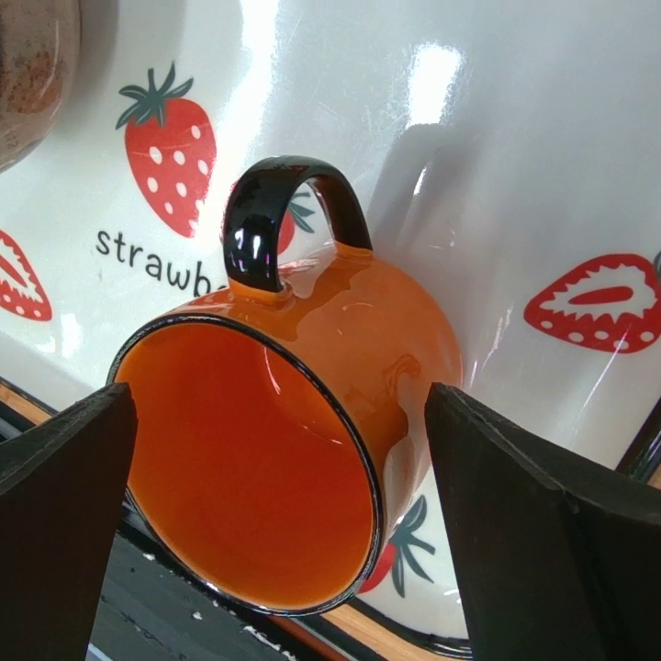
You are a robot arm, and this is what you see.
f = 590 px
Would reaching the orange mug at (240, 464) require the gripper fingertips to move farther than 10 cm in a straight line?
no
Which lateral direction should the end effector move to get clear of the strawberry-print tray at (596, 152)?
left
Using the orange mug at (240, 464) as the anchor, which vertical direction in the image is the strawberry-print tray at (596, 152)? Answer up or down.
up
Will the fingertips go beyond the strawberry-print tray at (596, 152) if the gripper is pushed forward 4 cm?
no
